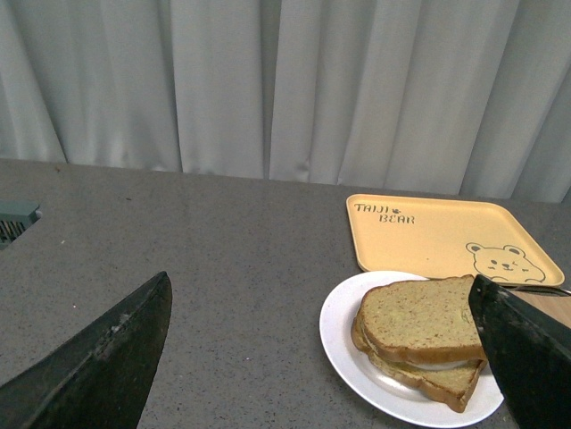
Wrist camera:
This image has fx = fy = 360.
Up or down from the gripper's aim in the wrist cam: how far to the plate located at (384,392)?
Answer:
Down: 25 centimetres
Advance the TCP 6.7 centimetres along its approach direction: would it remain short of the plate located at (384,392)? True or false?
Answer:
True
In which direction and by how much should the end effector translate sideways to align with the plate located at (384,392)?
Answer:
Right: 9 centimetres
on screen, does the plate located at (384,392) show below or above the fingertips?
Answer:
Below
